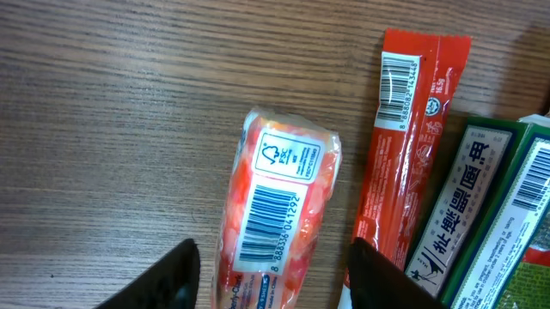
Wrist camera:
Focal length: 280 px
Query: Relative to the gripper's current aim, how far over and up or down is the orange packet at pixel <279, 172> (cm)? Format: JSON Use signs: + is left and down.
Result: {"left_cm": -0.2, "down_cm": -3.4}
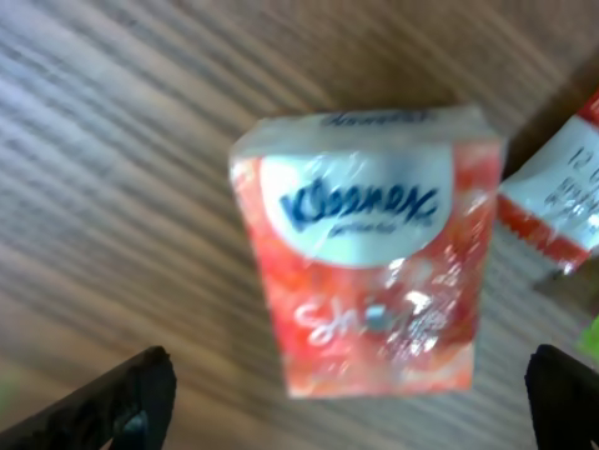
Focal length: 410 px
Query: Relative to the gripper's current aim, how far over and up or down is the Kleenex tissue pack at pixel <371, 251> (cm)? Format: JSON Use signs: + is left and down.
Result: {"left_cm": -0.5, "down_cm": -3.0}
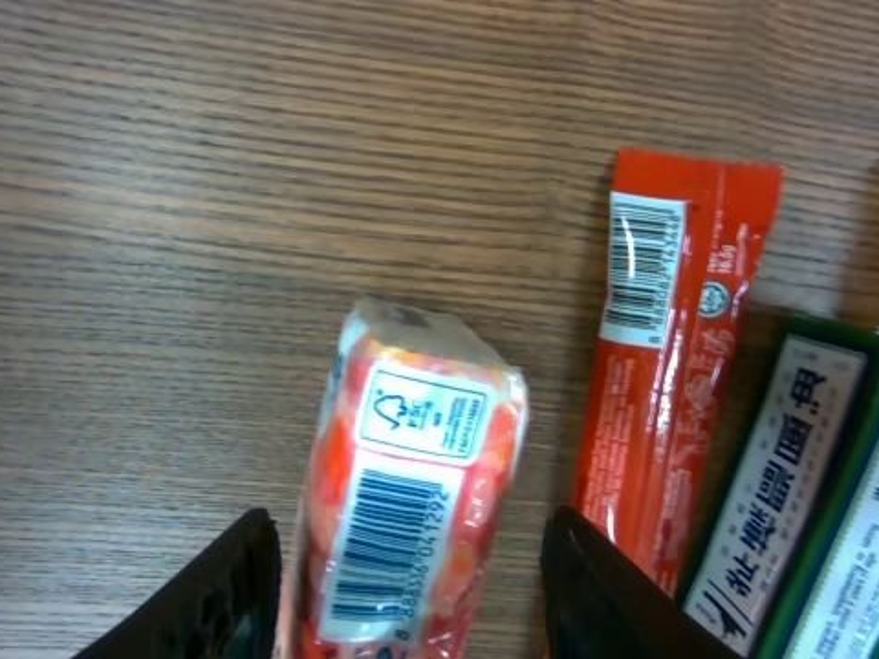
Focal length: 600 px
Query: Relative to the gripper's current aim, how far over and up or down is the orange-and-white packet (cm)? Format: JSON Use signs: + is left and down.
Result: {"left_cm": -0.1, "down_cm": -2.1}
